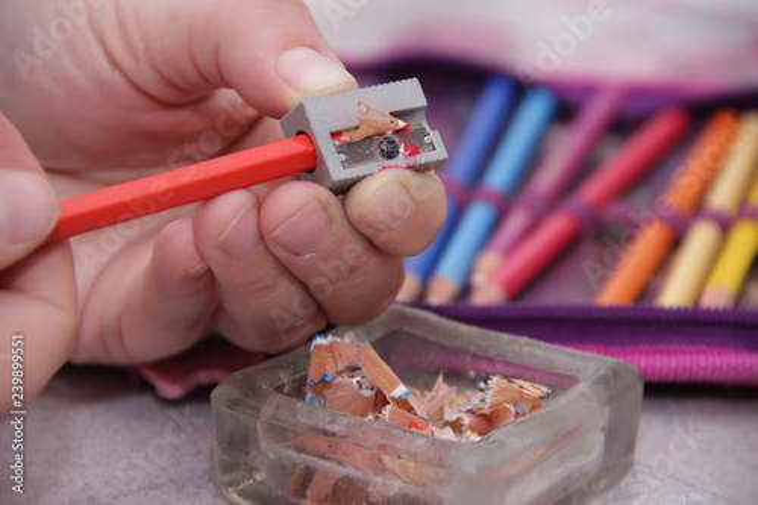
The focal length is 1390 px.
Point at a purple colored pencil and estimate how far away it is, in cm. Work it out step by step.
Position in the image: (549, 181)
Edge pixels: (472, 284), (619, 88)
Size in pixels = √((619 − 472)² + (284 − 88)²) = 245 px
Actual size ≈ 5.9 cm
Depth = focal length × actual size / size in pixels = 1390 × 5.9 / 245 = 33.5 cm
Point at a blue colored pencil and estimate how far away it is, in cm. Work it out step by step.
Position in the image: (464, 175)
Edge pixels: (407, 299), (504, 78)
Size in pixels = √((504 − 407)² + (299 − 78)²) = 241 px
Actual size ≈ 6.0 cm
Depth = focal length × actual size / size in pixels = 1390 × 6.0 / 241 = 34.6 cm
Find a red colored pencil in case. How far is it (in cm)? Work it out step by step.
Position in the image: (584, 205)
Edge pixels: (476, 304), (684, 111)
Size in pixels = √((684 − 476)² + (304 − 111)²) = 284 px
Actual size ≈ 6.6 cm
Depth = focal length × actual size / size in pixels = 1390 × 6.6 / 284 = 32.3 cm
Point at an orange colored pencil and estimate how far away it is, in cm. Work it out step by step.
Position in the image: (673, 208)
Edge pixels: (611, 304), (734, 111)
Size in pixels = √((734 − 611)² + (304 − 111)²) = 229 px
Actual size ≈ 5.3 cm
Depth = focal length × actual size / size in pixels = 1390 × 5.3 / 229 = 32.2 cm
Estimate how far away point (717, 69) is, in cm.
35.5
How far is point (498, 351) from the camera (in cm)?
24.9
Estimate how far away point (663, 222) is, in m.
0.315
